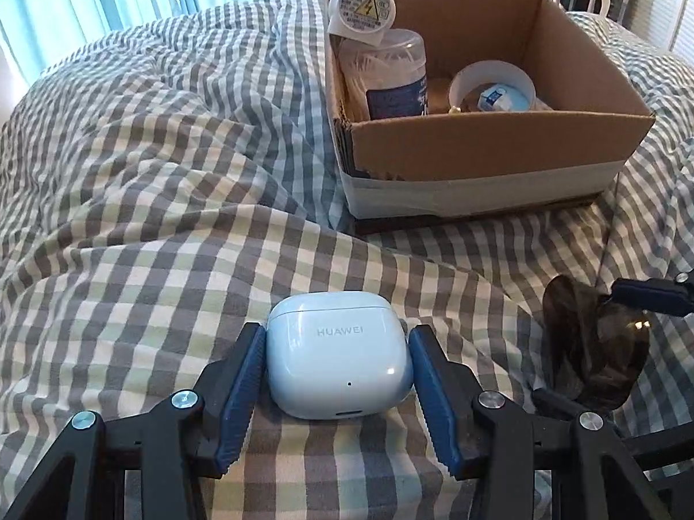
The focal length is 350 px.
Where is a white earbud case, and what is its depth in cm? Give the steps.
Pixel: (339, 356)
Edge pixels: (266, 358), (409, 352)
Apparent size = sqrt((409 - 266)^2 + (358 - 352)^2) = 143 px
Real size ≈ 4.5 cm
Depth = focal length * real size / apparent size = 350 * 4.5 / 143 = 11.0 cm
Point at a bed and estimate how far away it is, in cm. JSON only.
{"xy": [131, 217], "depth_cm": 15.8}
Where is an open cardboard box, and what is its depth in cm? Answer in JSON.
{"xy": [488, 149], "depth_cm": 17.4}
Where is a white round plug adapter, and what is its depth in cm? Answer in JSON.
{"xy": [362, 7], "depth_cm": 18.0}
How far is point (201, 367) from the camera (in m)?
0.111
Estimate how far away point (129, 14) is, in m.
1.097
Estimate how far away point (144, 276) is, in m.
0.134
